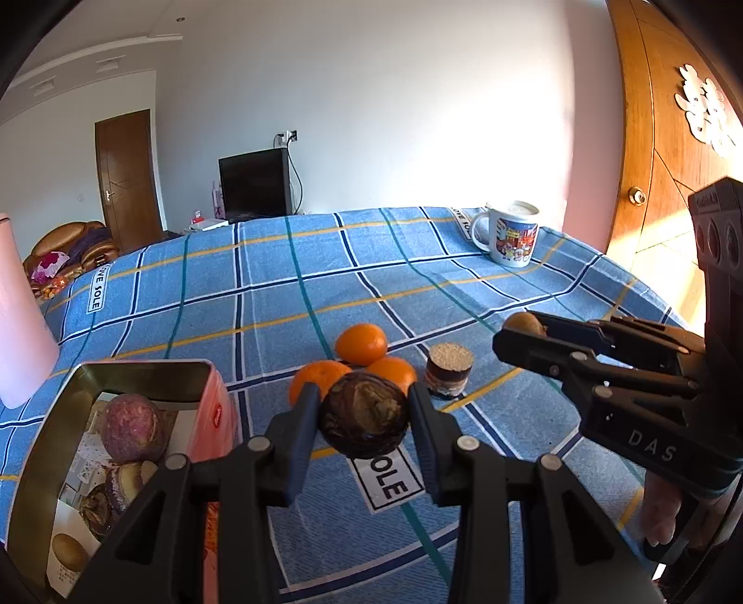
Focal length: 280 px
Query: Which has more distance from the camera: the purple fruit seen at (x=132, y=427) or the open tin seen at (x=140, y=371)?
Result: The open tin.
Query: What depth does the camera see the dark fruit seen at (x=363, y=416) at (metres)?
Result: ~0.104 metres.
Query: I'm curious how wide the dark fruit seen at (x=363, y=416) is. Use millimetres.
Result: ~36 millimetres.
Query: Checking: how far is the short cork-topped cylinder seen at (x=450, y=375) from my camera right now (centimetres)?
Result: ~18.5 centimetres.
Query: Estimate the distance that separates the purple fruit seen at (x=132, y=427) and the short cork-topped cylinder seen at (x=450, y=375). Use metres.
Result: ~0.208 metres.
